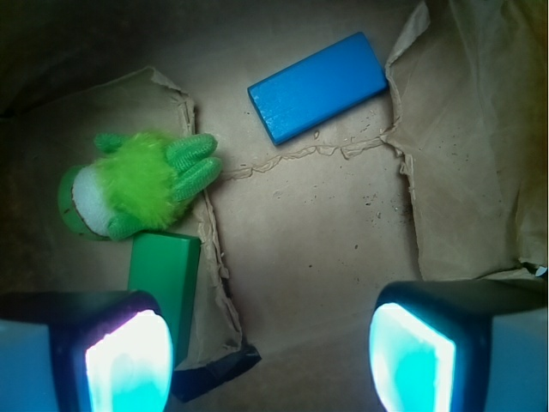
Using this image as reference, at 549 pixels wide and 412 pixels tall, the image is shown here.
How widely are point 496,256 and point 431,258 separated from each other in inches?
1.61

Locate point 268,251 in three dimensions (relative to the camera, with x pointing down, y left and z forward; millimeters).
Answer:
(24, -4, 162)

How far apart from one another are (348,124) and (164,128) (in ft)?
0.333

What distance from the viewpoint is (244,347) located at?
160mm

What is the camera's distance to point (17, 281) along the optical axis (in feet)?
0.466

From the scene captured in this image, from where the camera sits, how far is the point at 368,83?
14.5 centimetres

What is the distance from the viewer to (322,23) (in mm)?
153

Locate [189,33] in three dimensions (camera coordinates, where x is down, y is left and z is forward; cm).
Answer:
(-9.5, 3.9, 14.7)

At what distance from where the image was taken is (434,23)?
0.145 m

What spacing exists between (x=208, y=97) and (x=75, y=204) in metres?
0.088

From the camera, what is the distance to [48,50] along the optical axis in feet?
0.404

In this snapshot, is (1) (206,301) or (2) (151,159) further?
(1) (206,301)

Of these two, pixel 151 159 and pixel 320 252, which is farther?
pixel 320 252

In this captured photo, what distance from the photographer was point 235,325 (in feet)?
0.450

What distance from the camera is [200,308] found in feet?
0.500

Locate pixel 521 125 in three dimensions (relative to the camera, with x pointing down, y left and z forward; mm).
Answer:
(-47, -146, 143)

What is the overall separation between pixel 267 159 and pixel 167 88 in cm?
6.5

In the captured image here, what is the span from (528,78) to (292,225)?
0.505ft

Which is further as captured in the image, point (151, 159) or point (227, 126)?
point (227, 126)

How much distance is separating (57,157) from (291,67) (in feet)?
0.450

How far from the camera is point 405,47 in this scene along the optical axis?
129mm
